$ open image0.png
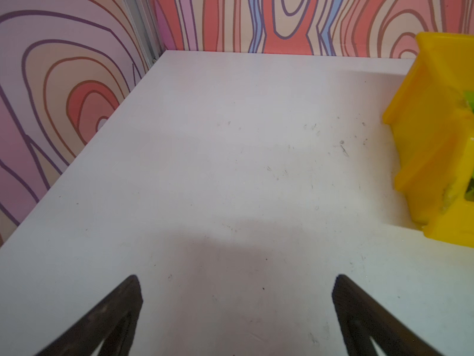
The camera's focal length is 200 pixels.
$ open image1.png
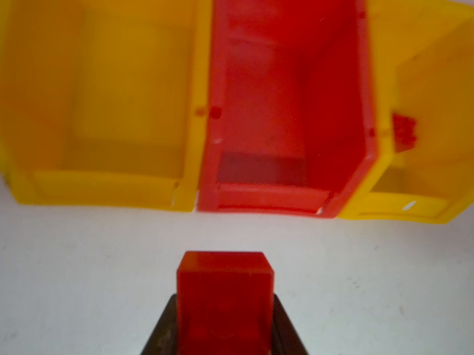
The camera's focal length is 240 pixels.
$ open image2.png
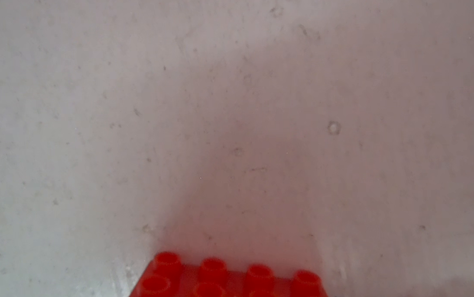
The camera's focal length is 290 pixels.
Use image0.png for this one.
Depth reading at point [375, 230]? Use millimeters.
169 millimeters
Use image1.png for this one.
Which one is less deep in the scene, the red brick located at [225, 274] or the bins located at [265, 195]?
The red brick
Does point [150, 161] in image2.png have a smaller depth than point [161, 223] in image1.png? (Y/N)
Y
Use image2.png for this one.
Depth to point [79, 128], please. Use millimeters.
102 millimeters
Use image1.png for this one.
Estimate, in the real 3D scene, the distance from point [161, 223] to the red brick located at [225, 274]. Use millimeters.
146 millimeters
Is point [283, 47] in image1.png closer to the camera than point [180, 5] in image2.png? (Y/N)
N
